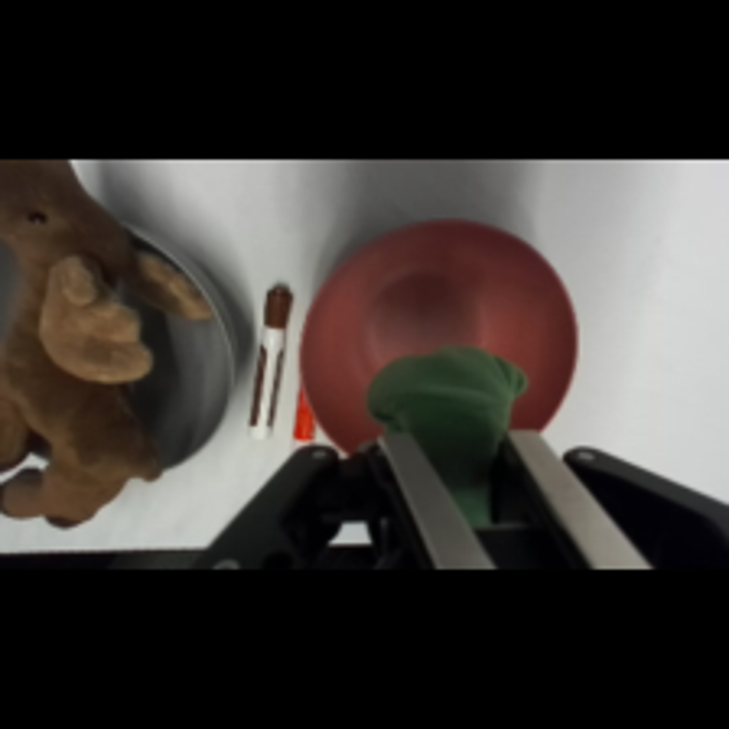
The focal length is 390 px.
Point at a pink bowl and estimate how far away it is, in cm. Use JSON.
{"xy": [440, 317], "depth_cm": 29.0}
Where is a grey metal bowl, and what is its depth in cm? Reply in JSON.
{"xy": [203, 382], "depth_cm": 30.9}
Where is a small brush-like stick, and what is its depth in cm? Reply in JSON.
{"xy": [275, 349], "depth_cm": 28.9}
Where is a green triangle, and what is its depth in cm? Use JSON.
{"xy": [447, 405], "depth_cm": 12.7}
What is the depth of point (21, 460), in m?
0.246
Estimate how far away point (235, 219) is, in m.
0.270
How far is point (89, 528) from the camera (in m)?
0.367
